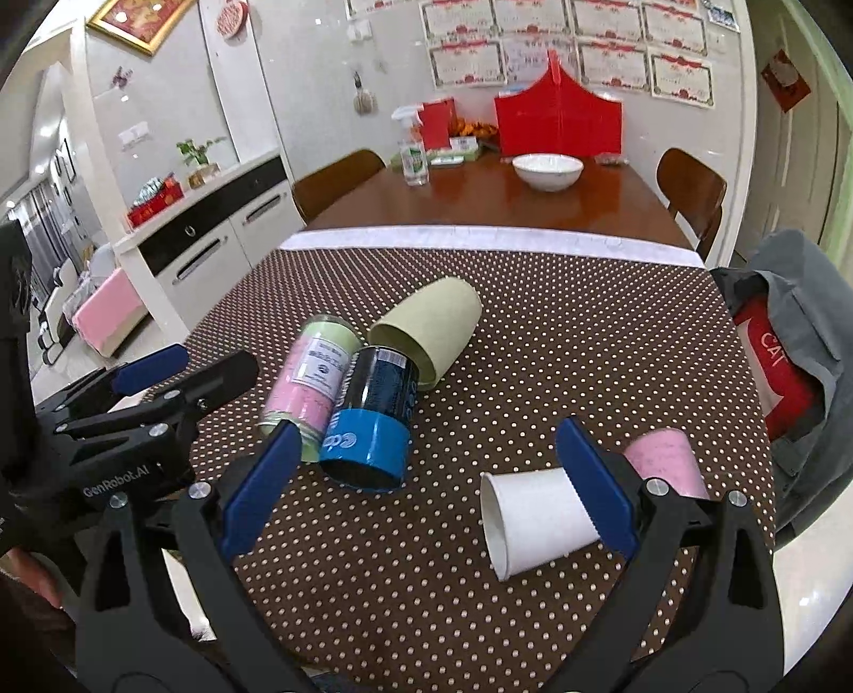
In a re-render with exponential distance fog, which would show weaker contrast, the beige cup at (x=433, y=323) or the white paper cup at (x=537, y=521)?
the beige cup
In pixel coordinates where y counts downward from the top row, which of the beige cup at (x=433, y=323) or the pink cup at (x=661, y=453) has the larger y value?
the pink cup
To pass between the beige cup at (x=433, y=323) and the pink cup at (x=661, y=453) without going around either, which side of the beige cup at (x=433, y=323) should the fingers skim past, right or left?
right
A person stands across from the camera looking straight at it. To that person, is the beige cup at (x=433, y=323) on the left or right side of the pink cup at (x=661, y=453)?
right
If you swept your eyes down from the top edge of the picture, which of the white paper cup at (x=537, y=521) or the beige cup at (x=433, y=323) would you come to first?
the beige cup
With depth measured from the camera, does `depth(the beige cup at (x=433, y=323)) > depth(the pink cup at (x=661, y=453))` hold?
yes
